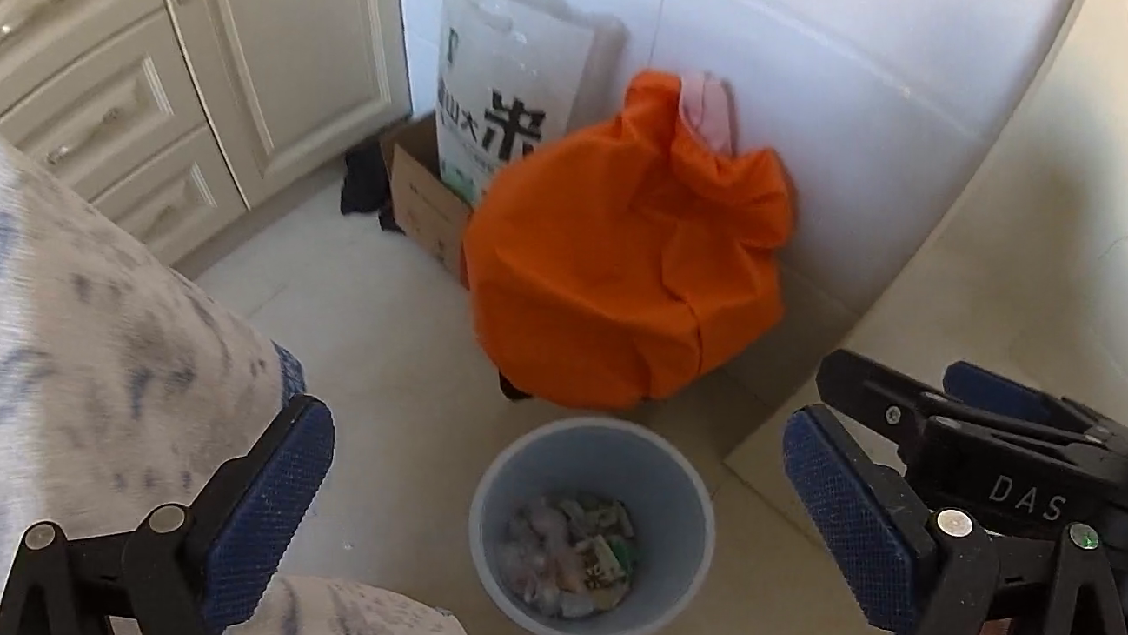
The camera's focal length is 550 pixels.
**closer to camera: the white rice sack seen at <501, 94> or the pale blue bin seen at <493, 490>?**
the pale blue bin

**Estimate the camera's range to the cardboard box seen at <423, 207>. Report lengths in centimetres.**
88.8 cm

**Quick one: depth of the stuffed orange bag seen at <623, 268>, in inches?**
22.5 in

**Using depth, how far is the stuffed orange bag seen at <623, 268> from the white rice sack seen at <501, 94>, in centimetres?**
27.1 cm

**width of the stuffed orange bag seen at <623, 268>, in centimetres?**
37.9 cm

